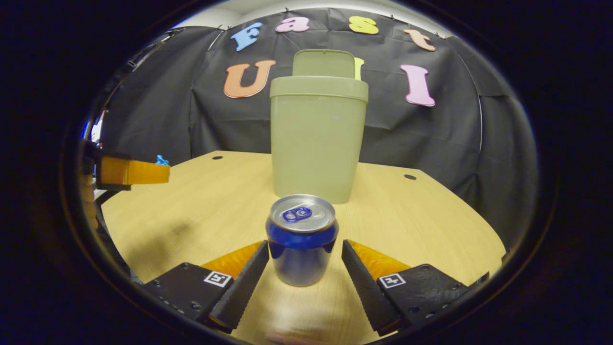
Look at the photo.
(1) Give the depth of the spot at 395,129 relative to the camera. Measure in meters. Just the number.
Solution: 0.608
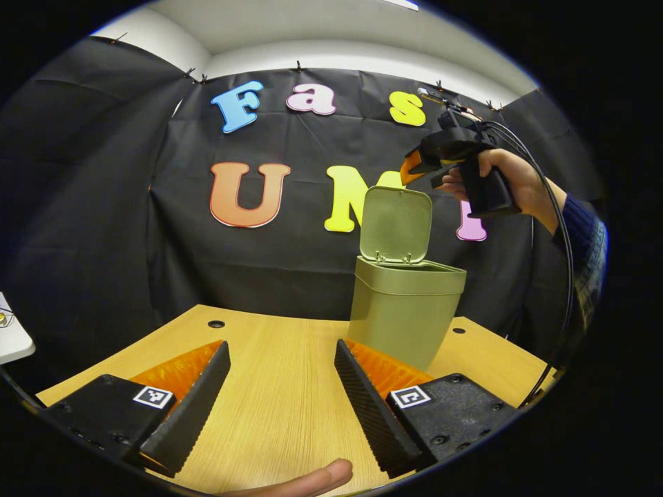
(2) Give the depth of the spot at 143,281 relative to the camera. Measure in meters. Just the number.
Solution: 0.638
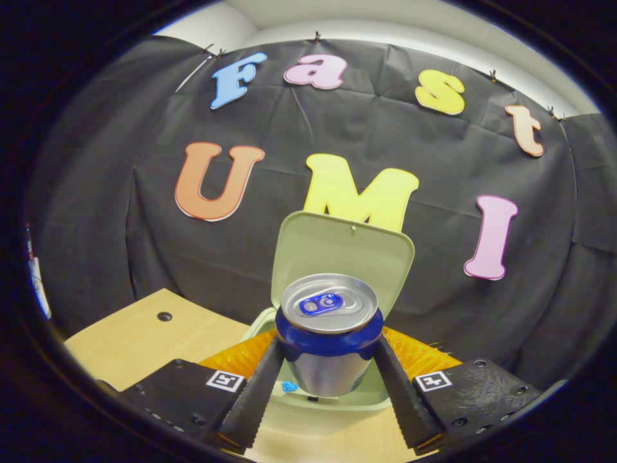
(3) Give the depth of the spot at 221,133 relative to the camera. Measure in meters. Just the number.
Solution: 0.612
